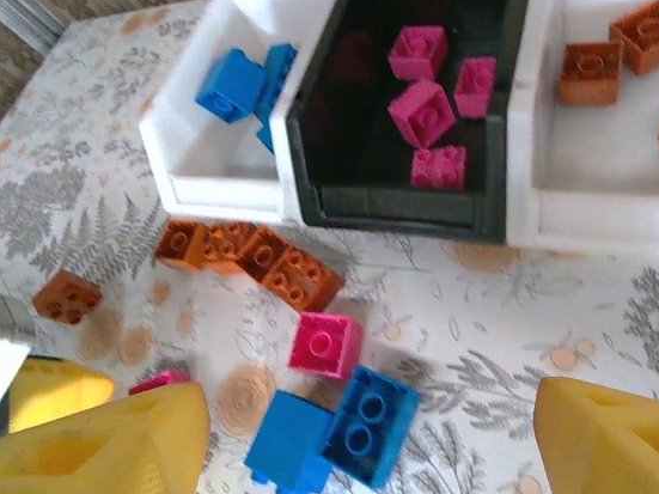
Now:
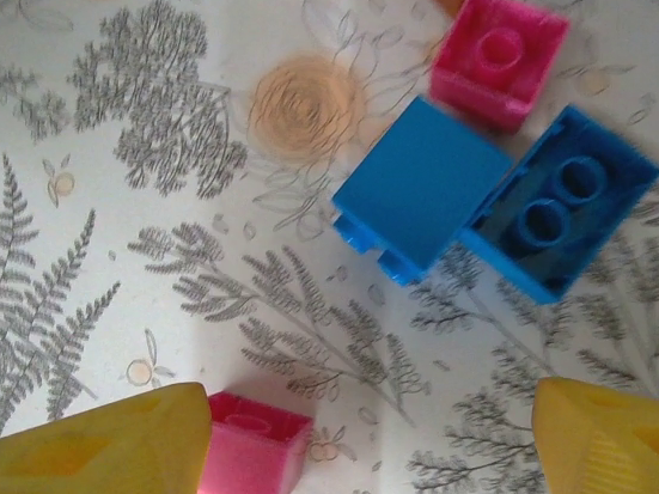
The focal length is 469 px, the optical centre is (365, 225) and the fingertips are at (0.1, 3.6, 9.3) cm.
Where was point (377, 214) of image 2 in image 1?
[268, 466]
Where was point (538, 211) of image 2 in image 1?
[355, 433]
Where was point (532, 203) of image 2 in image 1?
[352, 430]
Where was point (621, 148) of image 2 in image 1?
[388, 383]
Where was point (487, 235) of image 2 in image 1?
[329, 457]
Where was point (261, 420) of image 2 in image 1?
out of view
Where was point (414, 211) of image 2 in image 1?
[283, 458]
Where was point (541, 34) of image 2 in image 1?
[338, 328]
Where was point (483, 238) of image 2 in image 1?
[328, 460]
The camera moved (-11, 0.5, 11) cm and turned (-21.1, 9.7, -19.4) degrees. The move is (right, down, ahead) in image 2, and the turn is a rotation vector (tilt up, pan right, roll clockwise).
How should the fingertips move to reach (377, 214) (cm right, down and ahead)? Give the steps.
In image 1: (268, 466)
Lens distortion: small
With the camera's turn undone = (268, 466) rotated by (21.1, -9.7, 19.4) degrees = (151, 230)
Disparity in x = 151 - 377 = -226 px
Pixels from centre = 151 - 365 = -214 px
Depth = (focal length · move right - pixels from centre · move ahead) / disparity = (469 · (-11) - (-214) · 11) / (-226) = (-5159 - (-2354)) / (-226) = -2805 / (-226) = 12.4 cm
Right of the camera = (x - centre x) · depth / focal length = (377 - 365) · 12.4 / 469 = 0.3 cm
Down from the camera = (y - centre y) · depth / focal length = (214 - 225) · 12.4 / 469 = -0.3 cm
From the fingertips = (right, down, depth) - fingertips = (0.3, -0.3, 12.4) - (0.1, 3.6, 9.3) = (0.2, -3.9, 3.1) cm
Between the fingers? no
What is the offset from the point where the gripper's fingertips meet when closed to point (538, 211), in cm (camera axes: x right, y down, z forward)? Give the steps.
In image 1: (355, 433)
Lens distortion: small
With the camera's turn undone = (355, 433) rotated by (21.1, -9.7, 19.4) degrees = (242, 227)
Disparity in x = 242 - 538 = -296 px
Pixels from centre = 242 - 365 = -123 px
Depth = (focal length · move right - pixels from centre · move ahead) / disparity = (469 · (-11) - (-123) · 11) / (-296) = (-5159 - (-1353)) / (-296) = -3806 / (-296) = 12.9 cm
Right of the camera = (x - centre x) · depth / focal length = (538 - 365) · 12.9 / 469 = 4.8 cm
Down from the camera = (y - centre y) · depth / focal length = (211 - 225) · 12.9 / 469 = -0.4 cm
From the fingertips = (right, down, depth) - fingertips = (4.8, -0.4, 12.9) - (0.1, 3.6, 9.3) = (4.7, -4.0, 3.6) cm
Between the fingers? no
